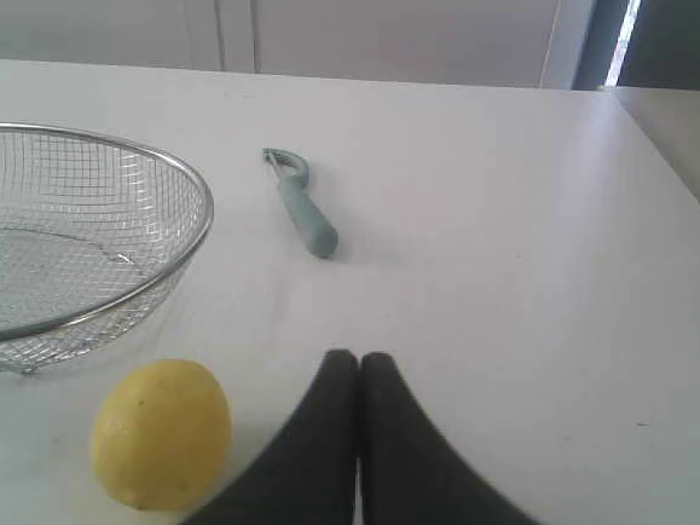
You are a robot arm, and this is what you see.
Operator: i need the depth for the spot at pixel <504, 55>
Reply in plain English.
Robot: Close to 86.1 centimetres.
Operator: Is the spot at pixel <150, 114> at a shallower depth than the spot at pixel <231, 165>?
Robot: No.
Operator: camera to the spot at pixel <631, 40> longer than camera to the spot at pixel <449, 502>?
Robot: Yes.
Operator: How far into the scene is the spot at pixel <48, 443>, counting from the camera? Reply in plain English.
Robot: Depth: 30.1 centimetres.
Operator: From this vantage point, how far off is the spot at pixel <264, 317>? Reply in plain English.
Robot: 37.5 centimetres.
